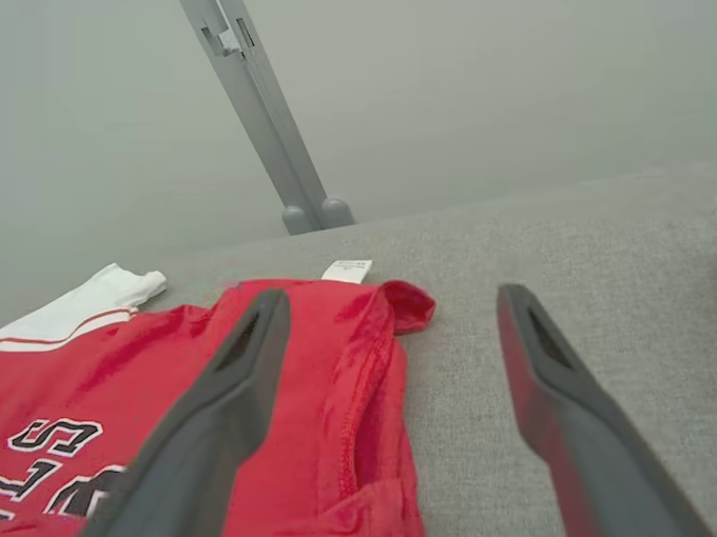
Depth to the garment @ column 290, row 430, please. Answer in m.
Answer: 0.259
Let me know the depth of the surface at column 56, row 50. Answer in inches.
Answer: 27.9
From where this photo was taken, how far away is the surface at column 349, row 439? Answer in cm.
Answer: 22.5
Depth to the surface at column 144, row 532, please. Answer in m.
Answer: 0.062
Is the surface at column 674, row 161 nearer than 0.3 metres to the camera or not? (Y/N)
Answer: N
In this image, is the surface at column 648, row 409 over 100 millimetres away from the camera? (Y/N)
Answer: Y
